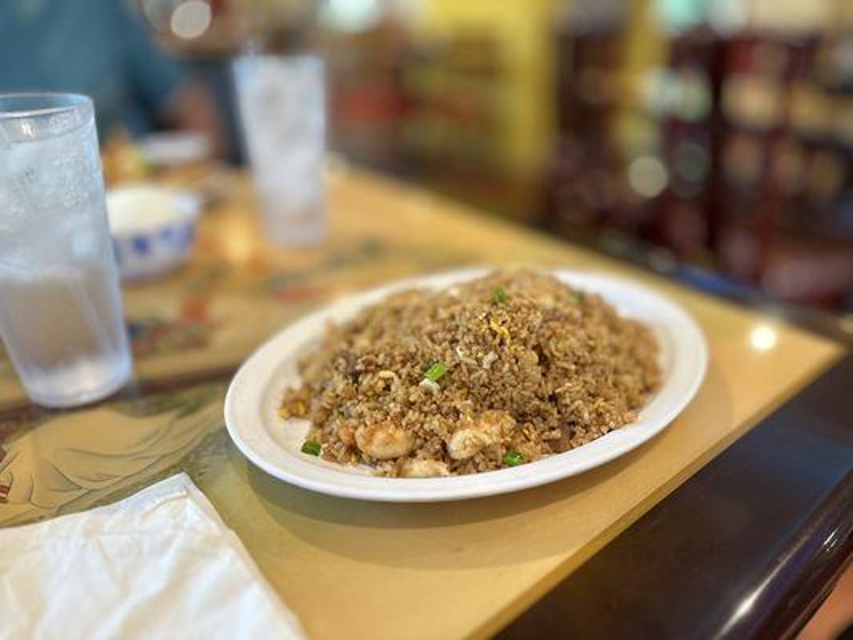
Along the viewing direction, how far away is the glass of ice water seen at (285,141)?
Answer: 822mm.
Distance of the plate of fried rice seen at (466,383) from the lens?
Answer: Roughly 505mm.
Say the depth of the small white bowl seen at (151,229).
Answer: About 759mm from the camera.
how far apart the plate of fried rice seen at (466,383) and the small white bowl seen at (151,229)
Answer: It comes to 368mm.
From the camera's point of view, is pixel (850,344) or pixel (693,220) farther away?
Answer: Pixel (693,220).
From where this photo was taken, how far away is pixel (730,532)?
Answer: Its depth is about 464mm.
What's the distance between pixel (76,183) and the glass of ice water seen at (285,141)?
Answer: It's about 294mm.
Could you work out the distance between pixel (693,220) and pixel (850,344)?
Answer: 528mm or so.
